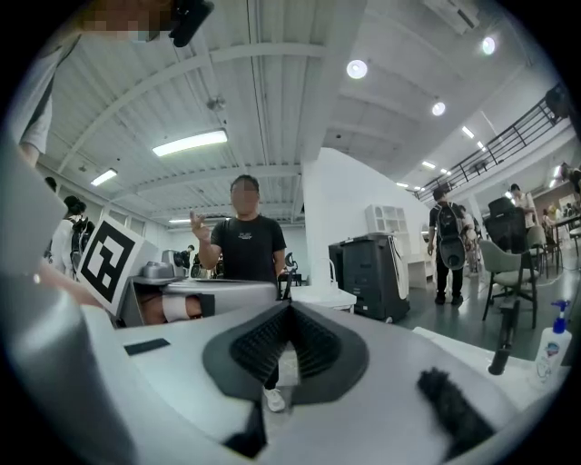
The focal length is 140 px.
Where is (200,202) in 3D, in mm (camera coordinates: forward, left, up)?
(3514, 2778, 946)

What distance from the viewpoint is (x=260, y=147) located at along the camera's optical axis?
1976 mm

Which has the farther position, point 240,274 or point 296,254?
point 296,254

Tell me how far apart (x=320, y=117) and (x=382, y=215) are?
2.294 m

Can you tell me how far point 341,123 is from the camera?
4.208 meters

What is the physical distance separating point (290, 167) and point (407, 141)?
639.3 cm

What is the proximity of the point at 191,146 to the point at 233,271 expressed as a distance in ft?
5.819

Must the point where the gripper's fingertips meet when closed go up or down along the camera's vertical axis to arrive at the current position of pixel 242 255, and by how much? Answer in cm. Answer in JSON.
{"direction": "down", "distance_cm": 7.8}

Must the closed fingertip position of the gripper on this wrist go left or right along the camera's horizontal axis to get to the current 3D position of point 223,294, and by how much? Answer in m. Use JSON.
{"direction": "left", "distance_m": 0.051}

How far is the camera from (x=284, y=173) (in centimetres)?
239.9

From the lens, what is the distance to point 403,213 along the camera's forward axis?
106.96 inches

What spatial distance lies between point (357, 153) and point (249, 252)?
7.198 metres

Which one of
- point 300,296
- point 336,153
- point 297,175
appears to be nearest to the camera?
point 300,296

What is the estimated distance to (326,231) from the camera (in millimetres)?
1784

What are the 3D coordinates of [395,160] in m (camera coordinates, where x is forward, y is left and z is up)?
(5.520, -5.130, 3.758)

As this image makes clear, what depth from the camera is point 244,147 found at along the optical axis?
1.917m

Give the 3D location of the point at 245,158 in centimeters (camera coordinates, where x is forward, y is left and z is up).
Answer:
(216.8, 86.5, 134.2)

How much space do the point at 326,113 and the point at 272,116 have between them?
701 mm

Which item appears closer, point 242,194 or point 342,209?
point 242,194

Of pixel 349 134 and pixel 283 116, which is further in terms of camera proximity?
pixel 349 134

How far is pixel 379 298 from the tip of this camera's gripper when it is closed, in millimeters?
1486

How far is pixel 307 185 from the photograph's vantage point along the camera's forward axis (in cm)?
192.7

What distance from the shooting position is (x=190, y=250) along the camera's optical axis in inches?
164.94

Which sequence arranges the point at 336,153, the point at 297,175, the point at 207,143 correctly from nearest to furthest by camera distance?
the point at 207,143 < the point at 297,175 < the point at 336,153

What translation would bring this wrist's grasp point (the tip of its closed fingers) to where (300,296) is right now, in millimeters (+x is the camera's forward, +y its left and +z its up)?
(1006, -63, -483)

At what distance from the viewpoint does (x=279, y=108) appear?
52.66 inches

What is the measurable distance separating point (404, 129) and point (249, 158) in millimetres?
6411
